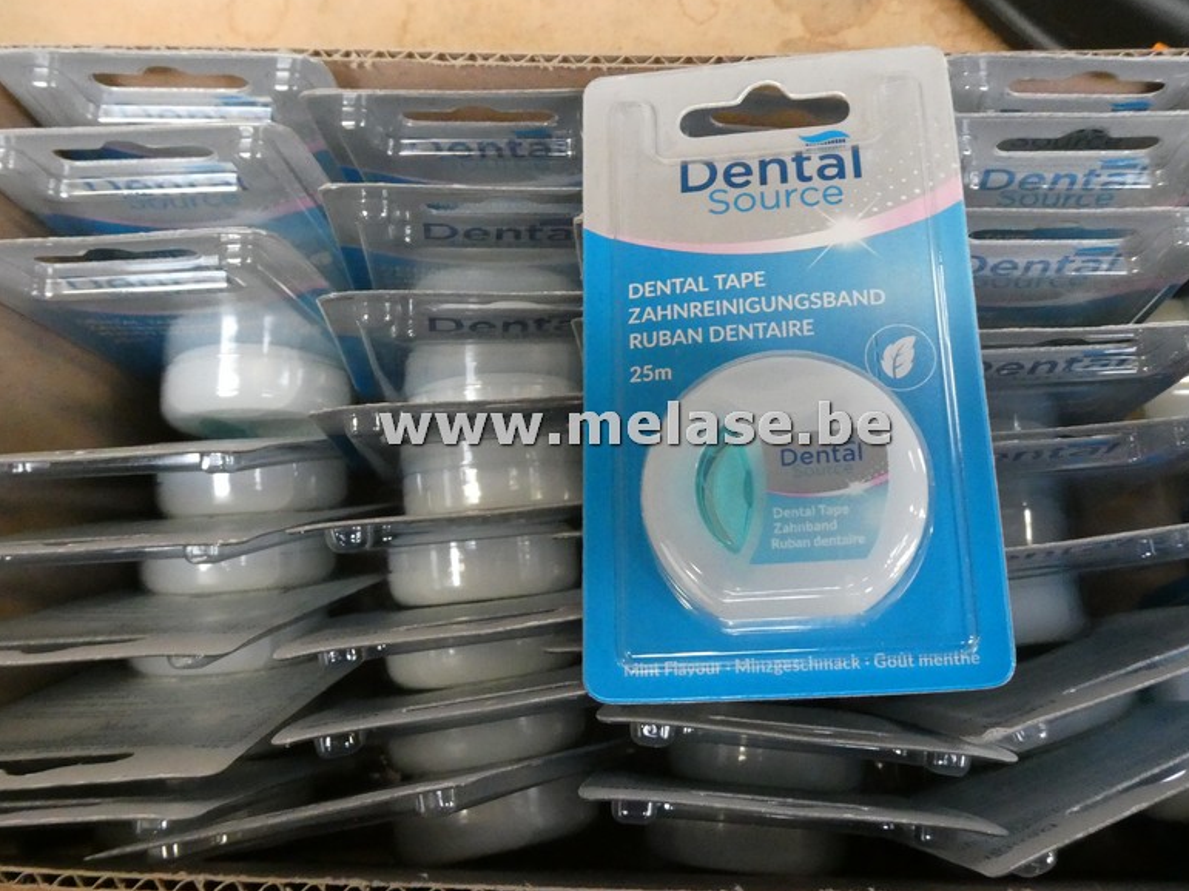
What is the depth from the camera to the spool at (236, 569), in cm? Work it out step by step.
Opposite edges: (142, 583), (334, 558)
Actual size across the view ≈ 4.7 cm
Size in the image = √((334 - 142)² + (583 - 558)²) = 194 px
Focal length ≈ 1160 px
Depth = focal length × actual size / size in the image = 1160 × 4.7 / 194 = 28.1 cm
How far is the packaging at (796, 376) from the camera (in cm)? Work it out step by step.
Opposite edges: (767, 60), (800, 699)
Actual size across the view ≈ 10.9 cm
Size in the image = √((800 - 767)² + (699 - 60)²) = 640 px
Depth = focal length × actual size / size in the image = 1160 × 10.9 / 640 = 19.8 cm
